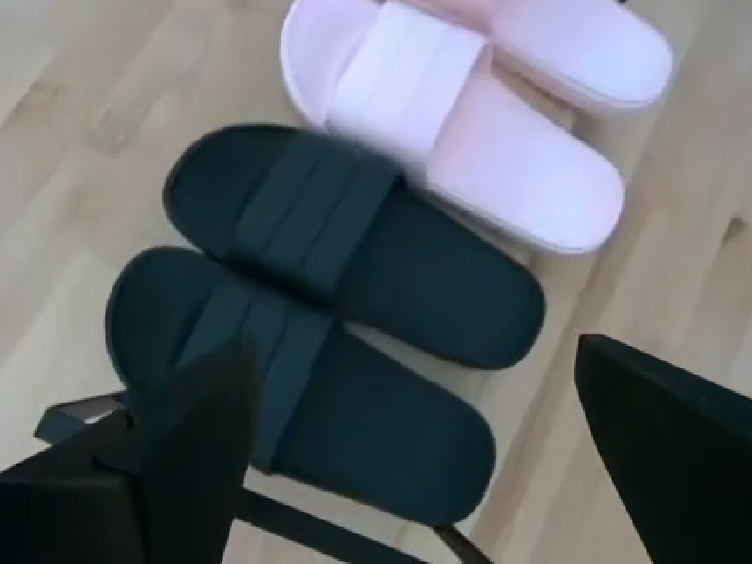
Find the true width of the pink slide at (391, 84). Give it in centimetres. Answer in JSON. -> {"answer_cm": 9.6}
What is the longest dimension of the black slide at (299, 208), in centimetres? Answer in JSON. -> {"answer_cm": 24.5}
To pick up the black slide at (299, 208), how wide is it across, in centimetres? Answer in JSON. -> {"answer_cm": 8.8}
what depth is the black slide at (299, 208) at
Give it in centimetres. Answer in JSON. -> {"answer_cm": 32.4}
